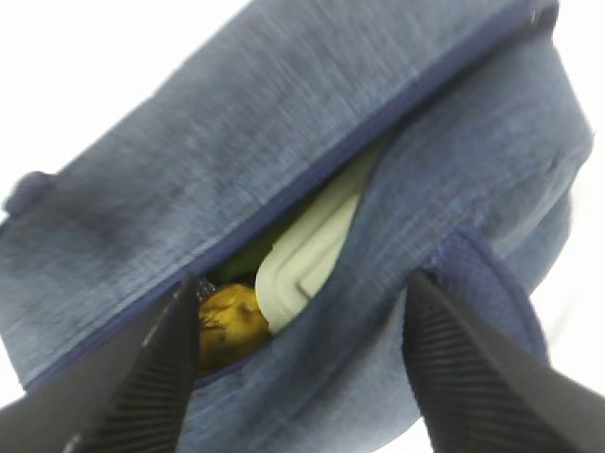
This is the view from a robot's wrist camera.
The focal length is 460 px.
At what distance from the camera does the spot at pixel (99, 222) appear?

15 cm.

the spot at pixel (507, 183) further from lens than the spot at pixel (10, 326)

No.

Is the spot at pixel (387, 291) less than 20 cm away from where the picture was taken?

Yes.

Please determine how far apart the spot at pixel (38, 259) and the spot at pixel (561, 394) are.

16 cm.

